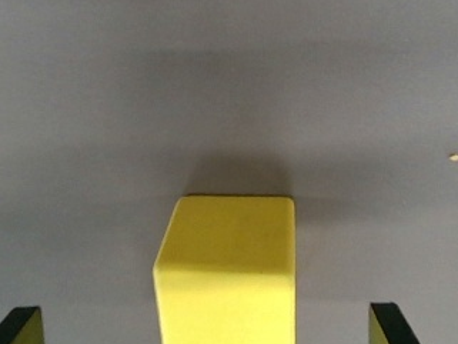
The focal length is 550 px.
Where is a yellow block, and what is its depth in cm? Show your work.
Pixel: (226, 286)
Opposite edges: (154, 285), (294, 285)
Size in pixels = 294 − 154 = 140 px
Actual size ≈ 4.9 cm
Distance from the camera = focal length × actual size ÷ size in pixels = 550 × 4.9 ÷ 140 = 19.2 cm
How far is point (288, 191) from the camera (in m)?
0.228
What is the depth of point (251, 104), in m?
0.214
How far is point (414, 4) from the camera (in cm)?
19.3
